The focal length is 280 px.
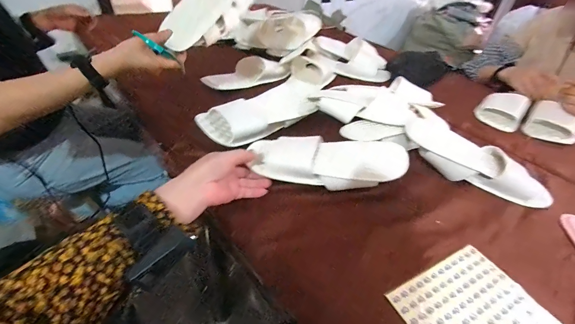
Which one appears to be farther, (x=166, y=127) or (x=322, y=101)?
(x=166, y=127)

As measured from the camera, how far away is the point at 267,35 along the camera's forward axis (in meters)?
1.022

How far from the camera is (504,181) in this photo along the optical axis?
1.580ft

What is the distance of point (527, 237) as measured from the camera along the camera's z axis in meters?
0.436

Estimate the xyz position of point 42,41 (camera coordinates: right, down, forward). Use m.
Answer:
(-0.745, -0.365, 0.846)

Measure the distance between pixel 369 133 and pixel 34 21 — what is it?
96.5 cm

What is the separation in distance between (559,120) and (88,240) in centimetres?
95.1

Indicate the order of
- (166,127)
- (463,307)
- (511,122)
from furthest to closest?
(166,127), (511,122), (463,307)

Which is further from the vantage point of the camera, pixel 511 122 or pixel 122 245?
pixel 511 122

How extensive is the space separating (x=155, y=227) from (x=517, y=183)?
57.7 cm

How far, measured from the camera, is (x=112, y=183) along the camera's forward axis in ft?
2.993

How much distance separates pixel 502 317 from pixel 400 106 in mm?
407

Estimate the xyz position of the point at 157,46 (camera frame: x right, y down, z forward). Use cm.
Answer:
(-24.5, -21.8, 52.5)

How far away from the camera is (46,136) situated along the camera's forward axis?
706mm

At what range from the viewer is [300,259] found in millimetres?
429

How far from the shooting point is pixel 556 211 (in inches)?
19.07

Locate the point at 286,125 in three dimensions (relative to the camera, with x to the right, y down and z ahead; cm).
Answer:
(-0.1, -7.8, 60.4)

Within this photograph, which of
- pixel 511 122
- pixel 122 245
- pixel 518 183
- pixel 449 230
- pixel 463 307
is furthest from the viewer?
pixel 511 122

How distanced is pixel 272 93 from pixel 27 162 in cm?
65.8

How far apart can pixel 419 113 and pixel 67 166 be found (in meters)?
0.917

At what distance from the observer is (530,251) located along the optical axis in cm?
41.7

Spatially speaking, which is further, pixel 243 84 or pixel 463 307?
pixel 243 84

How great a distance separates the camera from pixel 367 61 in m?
0.887
